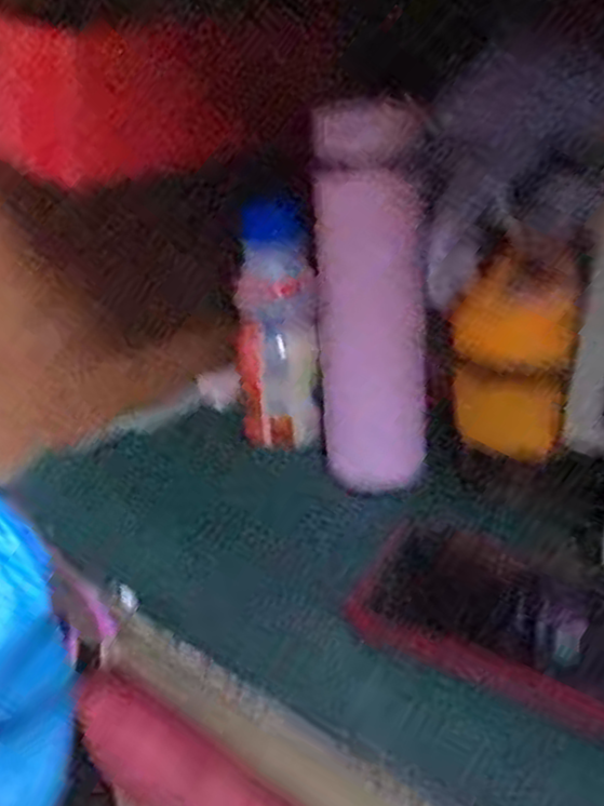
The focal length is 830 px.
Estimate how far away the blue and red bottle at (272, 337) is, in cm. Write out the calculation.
Edges: (272, 196), (279, 448)
Actual size ≈ 17.3 cm
Apparent size = √((279 − 272)² + (448 − 196)²) = 252 px
Depth = focal length × actual size / apparent size = 830 × 17.3 / 252 = 57.0 cm
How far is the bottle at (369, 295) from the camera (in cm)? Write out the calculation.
Edges: (364, 100), (377, 492)
Actual size ≈ 23.9 cm
Apparent size = √((377 − 364)² + (492 − 100)²) = 392 px
Depth = focal length × actual size / apparent size = 830 × 23.9 / 392 = 50.6 cm
